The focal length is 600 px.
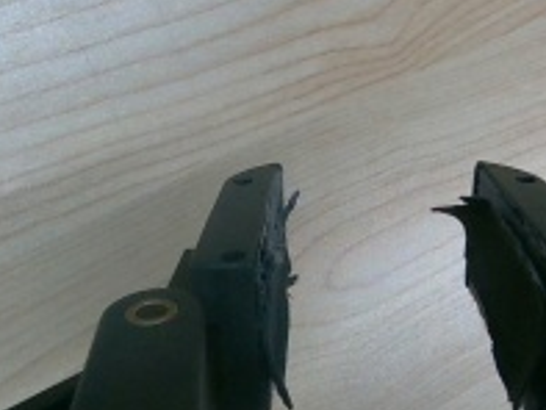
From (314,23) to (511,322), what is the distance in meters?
0.109

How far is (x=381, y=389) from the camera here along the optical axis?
165 mm

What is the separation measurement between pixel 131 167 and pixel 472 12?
4.27 inches

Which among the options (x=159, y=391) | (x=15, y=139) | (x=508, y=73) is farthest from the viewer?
(x=508, y=73)

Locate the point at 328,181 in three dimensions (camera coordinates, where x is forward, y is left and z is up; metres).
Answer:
(0.167, -0.016, 0.006)

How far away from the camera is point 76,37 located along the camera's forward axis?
0.160 meters

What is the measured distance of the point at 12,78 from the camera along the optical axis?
6.18 inches

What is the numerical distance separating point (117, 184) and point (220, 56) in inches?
1.70

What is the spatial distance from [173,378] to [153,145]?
0.338 ft

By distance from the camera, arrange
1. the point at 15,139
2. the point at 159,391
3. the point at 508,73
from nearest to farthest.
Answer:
the point at 159,391 < the point at 15,139 < the point at 508,73

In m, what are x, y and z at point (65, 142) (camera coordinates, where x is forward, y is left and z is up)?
(0.158, 0.052, 0.016)

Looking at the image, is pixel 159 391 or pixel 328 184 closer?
pixel 159 391

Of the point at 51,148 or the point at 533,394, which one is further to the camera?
the point at 51,148

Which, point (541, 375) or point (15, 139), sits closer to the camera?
point (541, 375)

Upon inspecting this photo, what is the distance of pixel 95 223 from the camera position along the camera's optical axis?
0.157 m

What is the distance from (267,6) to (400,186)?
6.2 cm

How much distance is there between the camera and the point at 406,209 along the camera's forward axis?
170 millimetres

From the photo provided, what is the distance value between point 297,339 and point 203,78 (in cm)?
7.4

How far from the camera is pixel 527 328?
8.1 cm

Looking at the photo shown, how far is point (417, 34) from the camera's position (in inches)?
6.83

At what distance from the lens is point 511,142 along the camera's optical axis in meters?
0.176

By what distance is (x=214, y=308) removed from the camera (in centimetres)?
8.1

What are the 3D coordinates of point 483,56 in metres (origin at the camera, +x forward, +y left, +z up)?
(0.176, -0.063, 0.045)
